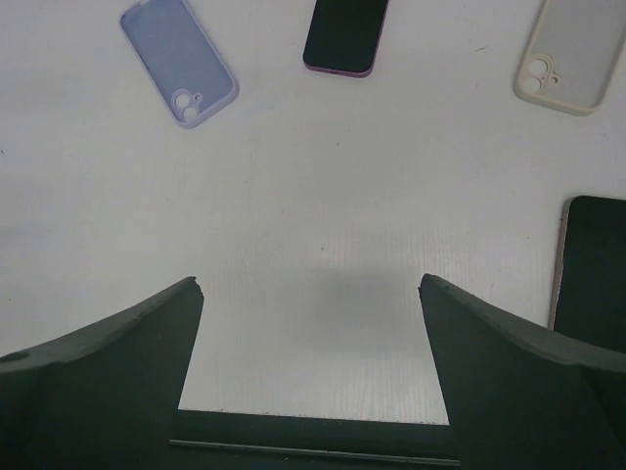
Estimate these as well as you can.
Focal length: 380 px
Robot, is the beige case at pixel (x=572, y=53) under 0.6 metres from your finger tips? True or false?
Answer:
True.
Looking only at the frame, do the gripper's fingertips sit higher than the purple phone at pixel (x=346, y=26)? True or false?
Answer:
False.
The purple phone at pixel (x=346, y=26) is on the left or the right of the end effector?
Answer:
right
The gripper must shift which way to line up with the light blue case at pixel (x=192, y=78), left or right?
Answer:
left
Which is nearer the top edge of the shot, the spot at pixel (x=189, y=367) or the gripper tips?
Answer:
The gripper tips.
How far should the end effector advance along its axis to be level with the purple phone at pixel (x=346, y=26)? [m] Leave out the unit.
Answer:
0.319
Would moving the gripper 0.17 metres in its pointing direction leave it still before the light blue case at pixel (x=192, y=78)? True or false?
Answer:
True.
